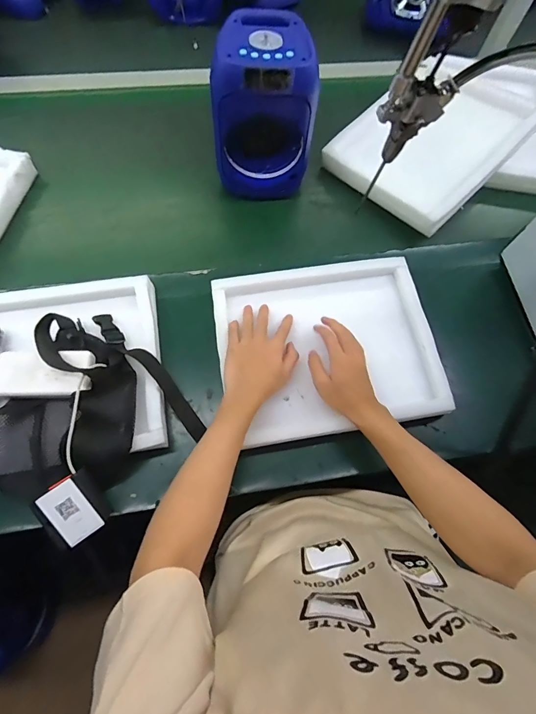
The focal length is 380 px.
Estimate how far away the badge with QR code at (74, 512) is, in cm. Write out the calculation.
Opposite edges: (49, 488), (86, 538)
True span ≈ 8.3 cm
Apparent span = √((86 − 49)² + (538 − 488)²) = 62 px
Distance = focal length × true span ÷ apparent span = 380 × 8.3 ÷ 62 = 50.9 cm
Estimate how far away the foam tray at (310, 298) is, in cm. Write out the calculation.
Opposite edges: (220, 369), (432, 332)
True span ≈ 36.4 cm
Apparent span = √((432 − 220)² + (369 − 332)²) = 215 px
Distance = focal length × true span ÷ apparent span = 380 × 36.4 ÷ 215 = 64.3 cm
